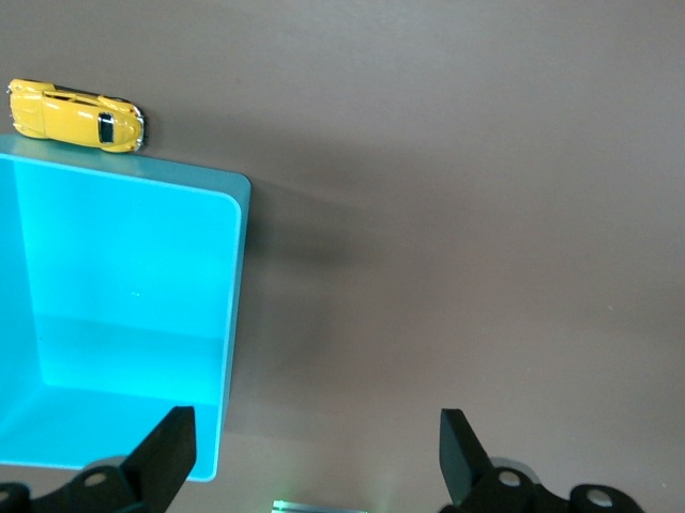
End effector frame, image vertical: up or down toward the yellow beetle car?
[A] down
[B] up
B

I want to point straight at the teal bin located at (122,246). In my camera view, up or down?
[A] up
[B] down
A

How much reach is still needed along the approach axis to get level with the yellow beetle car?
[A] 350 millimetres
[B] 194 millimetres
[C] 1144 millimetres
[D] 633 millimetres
B

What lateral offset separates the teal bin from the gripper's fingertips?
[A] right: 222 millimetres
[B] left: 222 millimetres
B

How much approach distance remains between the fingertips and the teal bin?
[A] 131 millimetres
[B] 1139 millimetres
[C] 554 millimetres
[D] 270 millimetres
D

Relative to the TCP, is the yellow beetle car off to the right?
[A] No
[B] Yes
A

